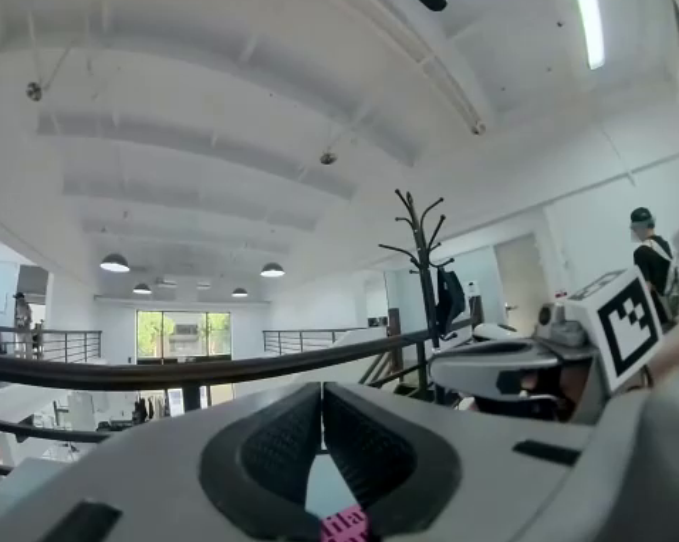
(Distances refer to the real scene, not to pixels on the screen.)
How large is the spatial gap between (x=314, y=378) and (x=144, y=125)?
14.059 feet

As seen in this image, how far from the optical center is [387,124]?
2811mm

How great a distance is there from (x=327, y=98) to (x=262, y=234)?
12.454 ft

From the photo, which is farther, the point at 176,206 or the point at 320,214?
the point at 320,214

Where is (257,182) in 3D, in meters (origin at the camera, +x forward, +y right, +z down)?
(3.762, -1.551, -1.732)

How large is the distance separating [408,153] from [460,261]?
2626mm

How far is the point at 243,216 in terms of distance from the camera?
4387 millimetres

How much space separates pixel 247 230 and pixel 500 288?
19.318 feet

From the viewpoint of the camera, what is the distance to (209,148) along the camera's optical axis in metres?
2.732

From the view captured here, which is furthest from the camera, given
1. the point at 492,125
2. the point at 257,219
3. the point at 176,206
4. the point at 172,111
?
the point at 257,219

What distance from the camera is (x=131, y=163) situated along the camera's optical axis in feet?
8.006

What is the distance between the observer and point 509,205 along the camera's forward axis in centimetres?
237.8

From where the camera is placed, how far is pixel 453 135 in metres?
2.948

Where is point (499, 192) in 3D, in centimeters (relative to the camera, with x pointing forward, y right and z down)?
(248.2, 217.7, -106.1)

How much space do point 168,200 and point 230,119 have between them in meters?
2.299

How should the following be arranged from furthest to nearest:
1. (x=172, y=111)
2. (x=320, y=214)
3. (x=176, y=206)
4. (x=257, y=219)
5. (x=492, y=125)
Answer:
(x=320, y=214) > (x=257, y=219) > (x=176, y=206) > (x=492, y=125) > (x=172, y=111)

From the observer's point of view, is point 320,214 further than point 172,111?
Yes

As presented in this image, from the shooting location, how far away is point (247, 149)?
304.3 cm

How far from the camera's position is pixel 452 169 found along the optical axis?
3005 millimetres

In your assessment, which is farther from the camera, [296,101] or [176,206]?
[176,206]

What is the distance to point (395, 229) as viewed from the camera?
3.773 m

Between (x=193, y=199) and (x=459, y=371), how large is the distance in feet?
16.498

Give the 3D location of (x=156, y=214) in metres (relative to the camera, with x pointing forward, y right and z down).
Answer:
(3.653, -3.973, -1.268)
